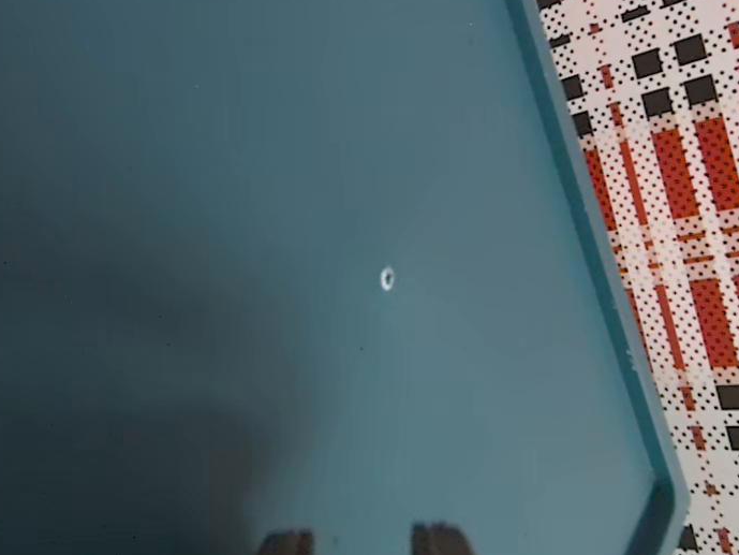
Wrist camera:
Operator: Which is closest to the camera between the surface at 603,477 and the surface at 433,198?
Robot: Pretty sure it's the surface at 433,198.
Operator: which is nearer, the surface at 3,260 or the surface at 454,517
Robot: The surface at 3,260, by the look of it.
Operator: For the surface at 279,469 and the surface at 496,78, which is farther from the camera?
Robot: The surface at 496,78, by depth.
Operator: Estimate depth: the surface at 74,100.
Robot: Roughly 8.6 cm from the viewpoint.
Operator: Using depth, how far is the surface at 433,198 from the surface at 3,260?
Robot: Best guess: 8.6 cm.
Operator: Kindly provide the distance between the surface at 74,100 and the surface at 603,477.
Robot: Just about 14.8 cm.
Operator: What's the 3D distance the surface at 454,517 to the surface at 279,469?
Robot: roughly 4.5 cm
